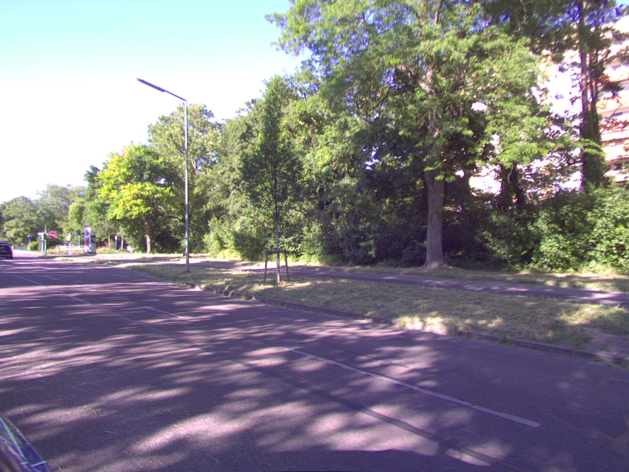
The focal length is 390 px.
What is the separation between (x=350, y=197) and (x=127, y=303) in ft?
41.6

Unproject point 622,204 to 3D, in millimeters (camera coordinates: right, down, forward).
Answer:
(12846, -1292, 16267)

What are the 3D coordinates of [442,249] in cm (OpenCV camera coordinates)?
(549, 57, 1671)

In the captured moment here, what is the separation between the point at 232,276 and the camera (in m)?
17.5

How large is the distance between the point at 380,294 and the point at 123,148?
39.6 metres

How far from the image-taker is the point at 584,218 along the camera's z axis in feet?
55.1

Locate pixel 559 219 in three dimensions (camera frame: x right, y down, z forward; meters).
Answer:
(10.66, -0.70, 16.97)

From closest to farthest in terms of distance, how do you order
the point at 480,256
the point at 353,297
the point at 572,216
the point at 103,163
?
the point at 353,297 → the point at 572,216 → the point at 480,256 → the point at 103,163

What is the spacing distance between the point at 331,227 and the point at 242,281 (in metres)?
8.58

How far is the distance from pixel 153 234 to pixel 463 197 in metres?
41.8

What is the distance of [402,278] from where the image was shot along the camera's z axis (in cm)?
1604

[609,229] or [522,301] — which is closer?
[522,301]

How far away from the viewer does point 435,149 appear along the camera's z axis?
1387 cm

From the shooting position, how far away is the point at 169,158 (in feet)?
151

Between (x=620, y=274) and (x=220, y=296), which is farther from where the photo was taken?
(x=620, y=274)

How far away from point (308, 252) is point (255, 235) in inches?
275

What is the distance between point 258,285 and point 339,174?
13.8m

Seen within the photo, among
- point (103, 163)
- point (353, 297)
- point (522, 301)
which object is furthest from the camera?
point (103, 163)

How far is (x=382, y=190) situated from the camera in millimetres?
18754

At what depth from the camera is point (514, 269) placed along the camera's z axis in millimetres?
17840

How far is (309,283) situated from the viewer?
13.8 m

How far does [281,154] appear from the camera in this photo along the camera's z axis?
13.2 m

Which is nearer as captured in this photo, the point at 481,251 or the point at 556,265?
the point at 556,265
